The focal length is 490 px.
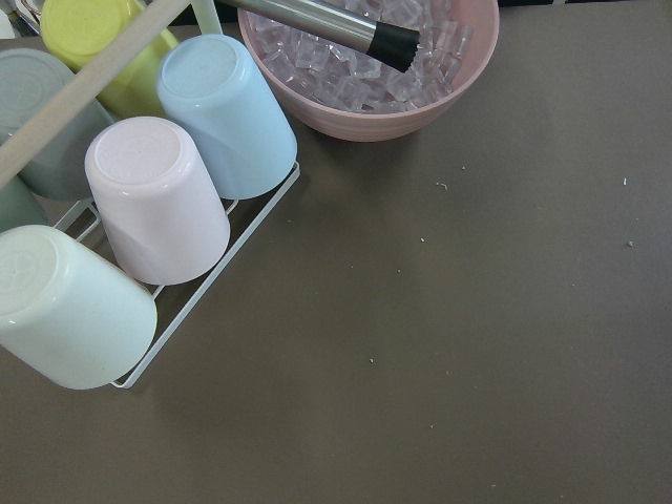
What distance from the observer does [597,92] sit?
0.470 meters

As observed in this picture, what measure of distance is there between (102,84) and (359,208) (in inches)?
8.89

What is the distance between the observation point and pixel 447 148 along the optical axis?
44.9 centimetres

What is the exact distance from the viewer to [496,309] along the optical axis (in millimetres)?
404

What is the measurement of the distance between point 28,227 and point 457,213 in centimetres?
32.0

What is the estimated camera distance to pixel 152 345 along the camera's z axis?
0.385 m

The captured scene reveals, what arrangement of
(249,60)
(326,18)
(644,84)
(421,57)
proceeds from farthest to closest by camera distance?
(644,84) > (421,57) > (326,18) > (249,60)

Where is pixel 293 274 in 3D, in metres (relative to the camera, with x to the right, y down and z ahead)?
(-0.036, 0.016, 0.408)

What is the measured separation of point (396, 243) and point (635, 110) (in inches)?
10.69

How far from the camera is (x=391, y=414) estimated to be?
37.6cm

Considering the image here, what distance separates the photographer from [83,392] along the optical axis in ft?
1.230

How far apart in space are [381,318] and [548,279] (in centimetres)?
14.6

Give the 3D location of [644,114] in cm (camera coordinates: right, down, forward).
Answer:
(29.4, -13.4, 46.4)

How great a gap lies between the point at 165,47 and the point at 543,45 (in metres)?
0.366

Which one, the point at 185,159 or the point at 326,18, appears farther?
the point at 326,18

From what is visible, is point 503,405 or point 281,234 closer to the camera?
point 503,405

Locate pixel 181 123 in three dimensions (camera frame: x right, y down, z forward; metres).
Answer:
(-0.088, -0.075, 0.278)

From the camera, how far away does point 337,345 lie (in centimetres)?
39.1

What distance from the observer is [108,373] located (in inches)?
11.20

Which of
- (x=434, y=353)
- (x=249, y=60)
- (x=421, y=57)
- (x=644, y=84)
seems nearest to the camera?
(x=249, y=60)

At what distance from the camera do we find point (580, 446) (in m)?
0.373

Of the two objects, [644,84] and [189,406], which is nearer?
[189,406]

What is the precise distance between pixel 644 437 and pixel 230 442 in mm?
318
